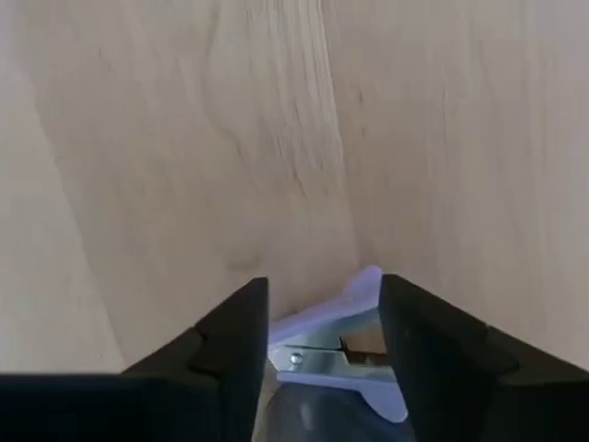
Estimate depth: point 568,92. 14.1 centimeters
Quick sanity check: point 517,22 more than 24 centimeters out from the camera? no
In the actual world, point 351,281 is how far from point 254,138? 6.3 centimeters
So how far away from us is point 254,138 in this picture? 13.4 centimeters
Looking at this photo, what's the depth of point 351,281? 14.8 centimeters
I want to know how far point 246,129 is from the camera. 13.3 centimeters
